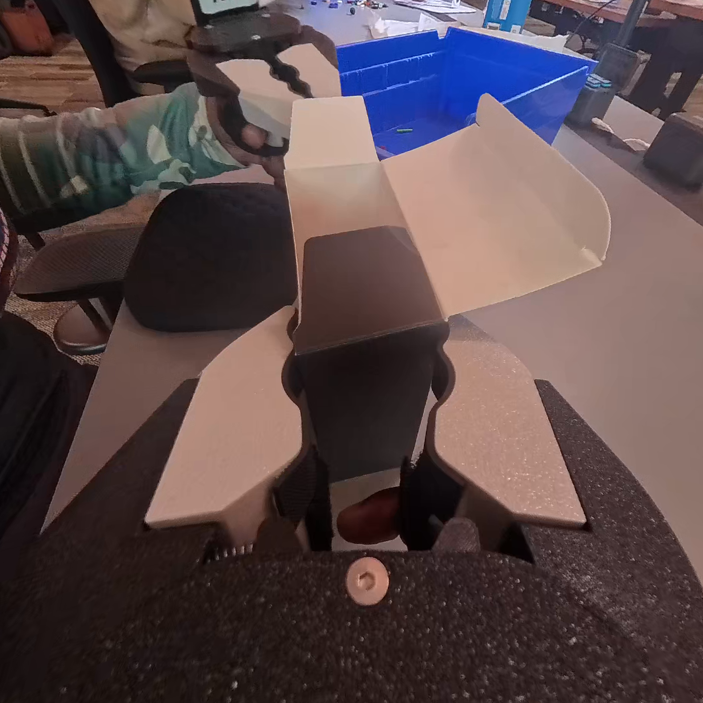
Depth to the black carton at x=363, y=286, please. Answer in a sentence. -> The estimated depth of the black carton at x=363, y=286 from the camera is 11.3 cm.
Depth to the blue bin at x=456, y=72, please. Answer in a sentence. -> The estimated depth of the blue bin at x=456, y=72 from the camera is 48.7 cm.
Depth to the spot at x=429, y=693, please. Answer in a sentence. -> The estimated depth of the spot at x=429, y=693 from the camera is 4.2 cm.
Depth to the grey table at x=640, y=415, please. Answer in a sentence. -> The estimated depth of the grey table at x=640, y=415 from the camera is 22.1 cm.
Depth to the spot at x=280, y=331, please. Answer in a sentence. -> The estimated depth of the spot at x=280, y=331 from the camera is 11.2 cm.
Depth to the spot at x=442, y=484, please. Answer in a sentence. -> The estimated depth of the spot at x=442, y=484 from the camera is 7.2 cm.
